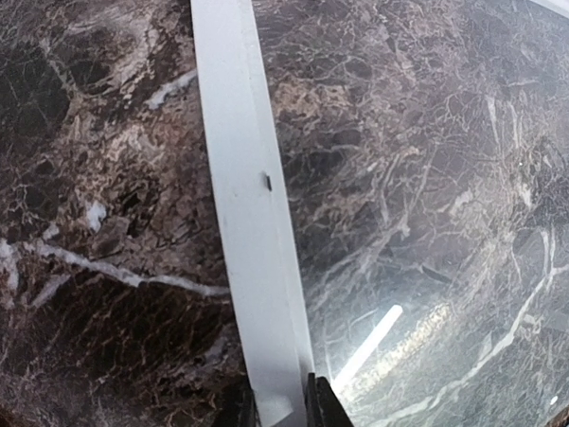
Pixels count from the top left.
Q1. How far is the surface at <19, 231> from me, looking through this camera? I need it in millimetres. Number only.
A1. 87

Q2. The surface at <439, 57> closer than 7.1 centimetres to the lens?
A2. nope

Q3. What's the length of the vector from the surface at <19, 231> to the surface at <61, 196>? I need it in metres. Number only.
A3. 0.022

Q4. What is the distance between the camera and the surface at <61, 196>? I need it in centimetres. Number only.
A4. 9.1

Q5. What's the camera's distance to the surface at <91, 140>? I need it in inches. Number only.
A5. 3.7

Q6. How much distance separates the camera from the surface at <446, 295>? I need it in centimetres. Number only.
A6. 11.6

